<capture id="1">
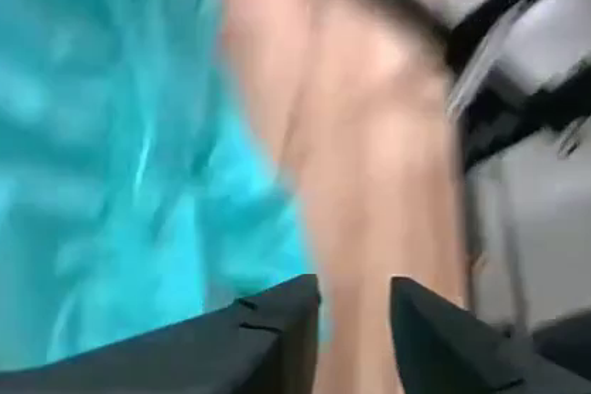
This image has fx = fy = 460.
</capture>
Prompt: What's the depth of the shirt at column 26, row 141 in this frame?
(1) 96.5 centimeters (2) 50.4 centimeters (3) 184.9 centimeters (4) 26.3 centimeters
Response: (4)

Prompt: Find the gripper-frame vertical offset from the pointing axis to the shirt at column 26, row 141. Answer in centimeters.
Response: up by 0.6 centimeters

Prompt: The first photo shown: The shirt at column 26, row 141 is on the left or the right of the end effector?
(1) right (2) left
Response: (2)

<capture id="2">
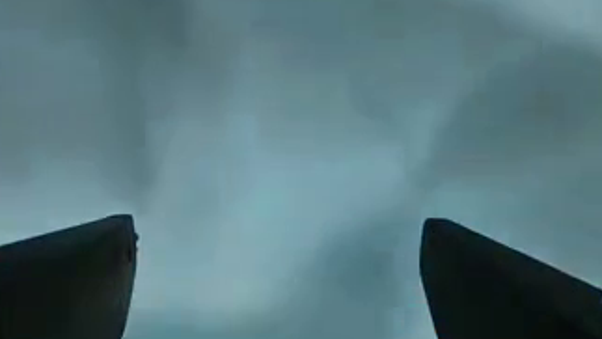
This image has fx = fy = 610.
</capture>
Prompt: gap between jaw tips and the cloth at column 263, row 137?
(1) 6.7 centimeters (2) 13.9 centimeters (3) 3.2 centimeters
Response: (1)

